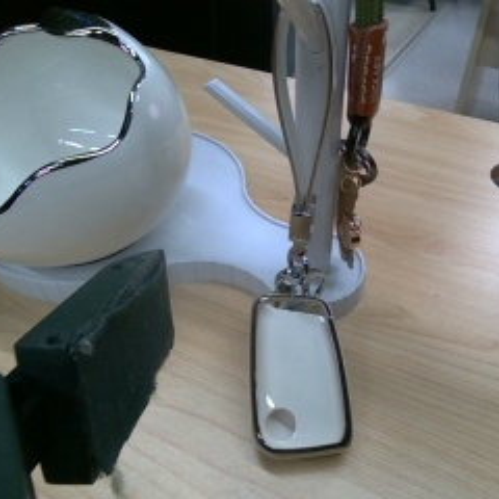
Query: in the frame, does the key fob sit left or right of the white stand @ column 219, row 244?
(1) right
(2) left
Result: (1)
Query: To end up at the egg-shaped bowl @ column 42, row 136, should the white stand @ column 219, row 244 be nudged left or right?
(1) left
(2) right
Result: (1)
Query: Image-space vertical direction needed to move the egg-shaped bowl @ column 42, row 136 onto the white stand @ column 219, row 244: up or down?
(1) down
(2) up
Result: (1)
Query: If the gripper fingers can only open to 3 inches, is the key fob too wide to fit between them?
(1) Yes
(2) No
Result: (2)
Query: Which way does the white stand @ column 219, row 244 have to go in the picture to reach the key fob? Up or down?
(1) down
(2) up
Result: (1)
